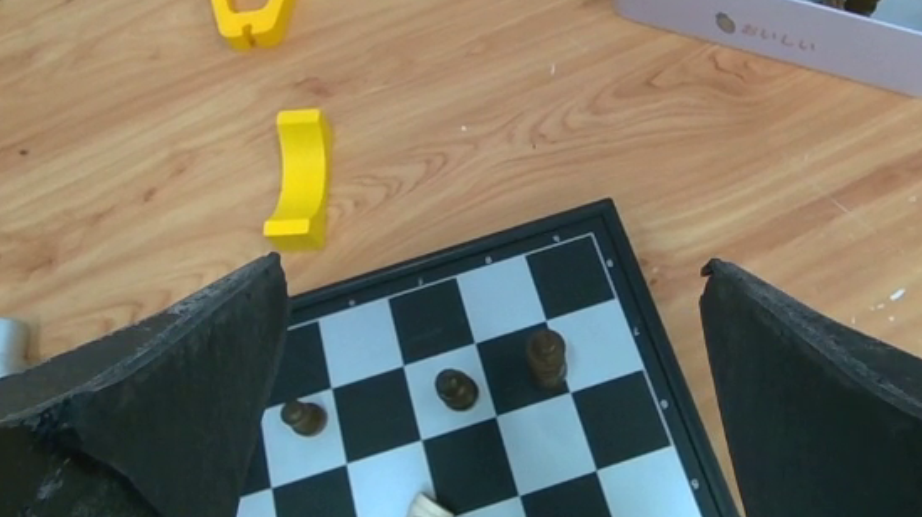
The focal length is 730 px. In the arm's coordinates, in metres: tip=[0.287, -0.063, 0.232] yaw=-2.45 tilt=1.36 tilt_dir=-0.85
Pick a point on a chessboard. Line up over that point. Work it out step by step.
Chessboard: at (578, 459)
Where the gripper would land: (550, 427)
Gap right in the image: about 0.012 m
Gap up in the image: about -0.014 m
Image right, in the arm's axes = (cos(yaw), sin(yaw)) = (cos(-2.45), sin(-2.45)) = (-0.770, -0.638)
Image up, in the arm's axes = (-sin(yaw), cos(yaw)) = (0.638, -0.770)
Move = gap right * image right + gap up * image up = 0.012 * (-0.770, -0.638) + (-0.014) * (0.638, -0.770) = (-0.018, 0.003) m
Target = tip + move = (0.287, -0.063) + (-0.018, 0.003) = (0.269, -0.060) m
Distance to move = sqrt((-0.018)^2 + 0.003^2) = 0.018 m
Lined up already (within 0.02 m)? 0.018 < 0.02, so yes
